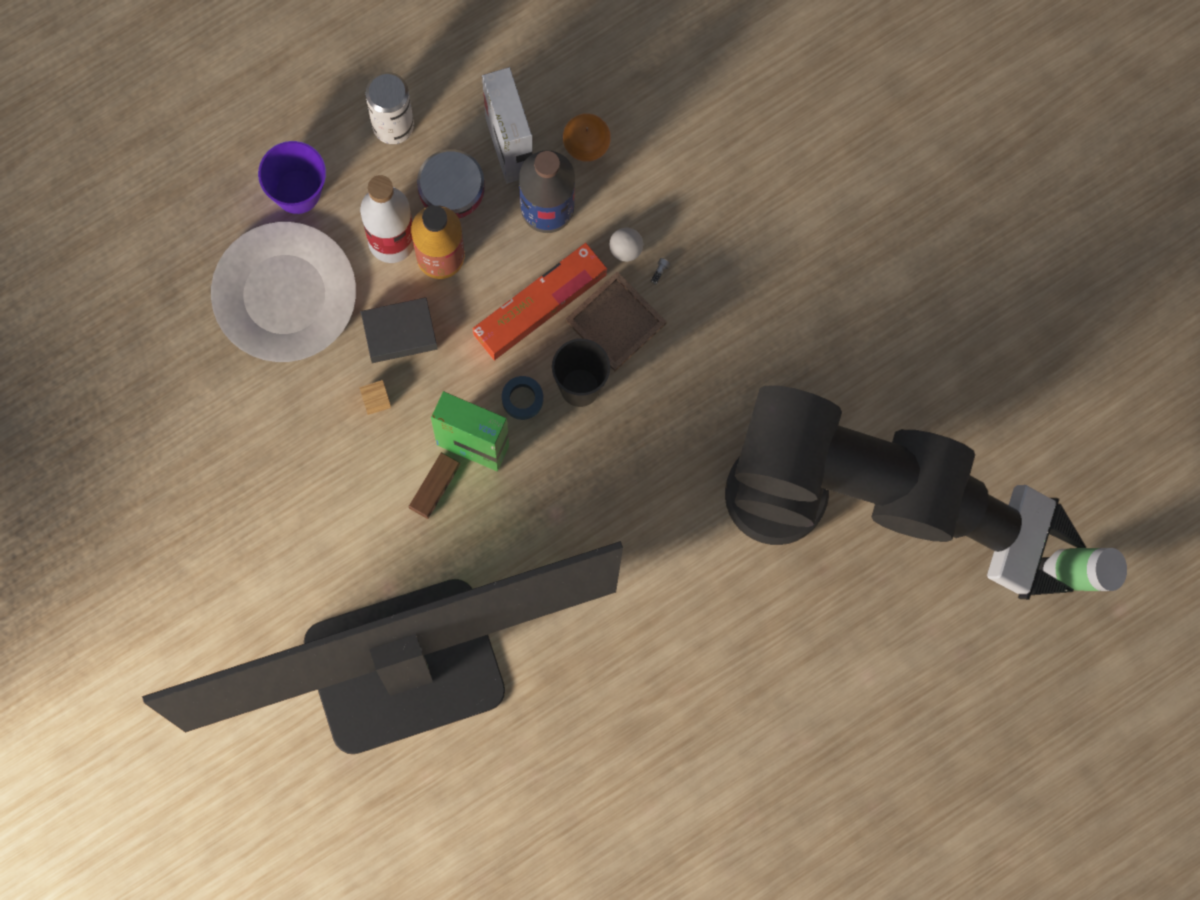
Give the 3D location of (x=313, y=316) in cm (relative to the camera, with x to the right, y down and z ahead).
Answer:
(-36.2, -16.9, 341.5)

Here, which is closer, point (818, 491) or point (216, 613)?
point (818, 491)

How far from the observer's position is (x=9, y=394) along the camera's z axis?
11.133 ft

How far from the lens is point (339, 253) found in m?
3.419

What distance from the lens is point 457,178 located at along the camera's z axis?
3422 millimetres

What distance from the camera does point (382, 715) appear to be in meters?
3.311

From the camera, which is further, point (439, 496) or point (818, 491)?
point (439, 496)

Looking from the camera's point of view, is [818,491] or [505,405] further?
[505,405]

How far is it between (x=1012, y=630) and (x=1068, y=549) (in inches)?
5.30

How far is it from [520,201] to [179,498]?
0.566 meters

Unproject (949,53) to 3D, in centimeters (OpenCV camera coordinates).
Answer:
(45.3, -51.4, 350.3)

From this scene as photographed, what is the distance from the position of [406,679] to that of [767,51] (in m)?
0.950

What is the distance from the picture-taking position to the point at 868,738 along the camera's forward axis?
332.6 centimetres

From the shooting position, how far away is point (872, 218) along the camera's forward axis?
11.342 feet

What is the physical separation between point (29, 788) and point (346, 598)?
0.448 metres

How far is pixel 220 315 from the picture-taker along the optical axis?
340.1 cm

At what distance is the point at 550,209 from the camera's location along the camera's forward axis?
3343mm

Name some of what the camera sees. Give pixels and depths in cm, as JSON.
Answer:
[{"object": "box", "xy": [470, 431], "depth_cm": 322.2}, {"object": "ball", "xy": [626, 244], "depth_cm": 340.1}]
